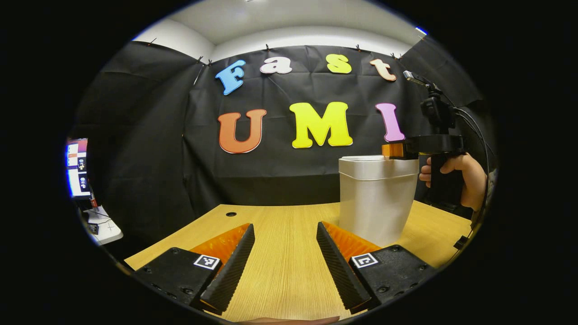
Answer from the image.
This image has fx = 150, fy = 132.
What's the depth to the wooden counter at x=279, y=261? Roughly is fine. 28 centimeters
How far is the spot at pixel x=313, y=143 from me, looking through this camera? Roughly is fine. 68 centimeters
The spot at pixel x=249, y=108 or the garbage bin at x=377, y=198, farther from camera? the spot at pixel x=249, y=108
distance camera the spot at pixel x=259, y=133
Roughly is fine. 71 centimeters
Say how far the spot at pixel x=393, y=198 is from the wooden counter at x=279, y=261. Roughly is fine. 31 centimeters
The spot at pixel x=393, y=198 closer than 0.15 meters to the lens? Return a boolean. false
